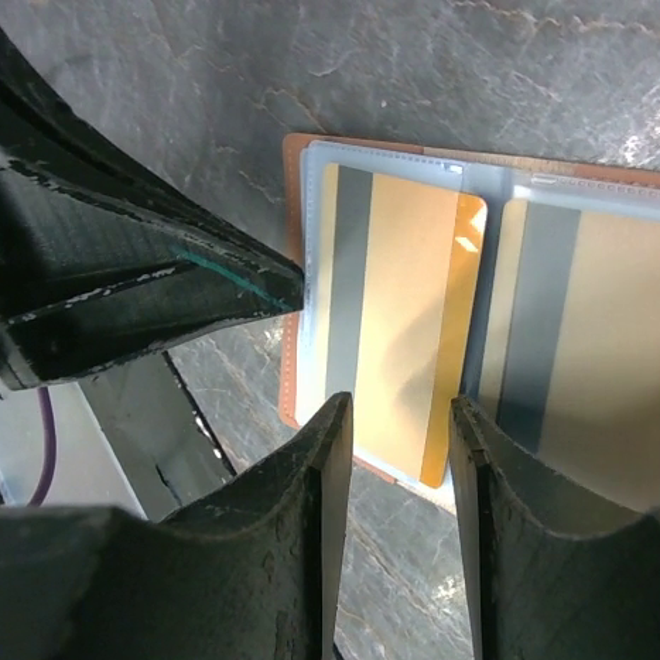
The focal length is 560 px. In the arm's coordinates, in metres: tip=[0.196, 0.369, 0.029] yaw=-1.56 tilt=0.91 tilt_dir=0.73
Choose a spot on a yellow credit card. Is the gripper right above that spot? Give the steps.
Yellow credit card: pixel (396, 311)
Where the gripper would land: (426, 394)
Error right in the image ≈ -0.011 m
Error up in the image ≈ 0.023 m
Image right, in the arm's axes = (cos(yaw), sin(yaw)) = (cos(-1.56), sin(-1.56)) = (0.011, -1.000)
Image up, in the arm's axes = (-sin(yaw), cos(yaw)) = (1.000, 0.011)
Move = error right · image right + error up · image up = -0.011 · (0.011, -1.000) + 0.023 · (1.000, 0.011) = (0.023, 0.011) m
Goal = tip + move = (0.196, 0.369) + (0.023, 0.011) = (0.219, 0.380) m
Length of the move = √(0.023² + 0.011²) = 0.025 m
Lined up (within 0.02 m)? 0.025 ≥ 0.02, so no
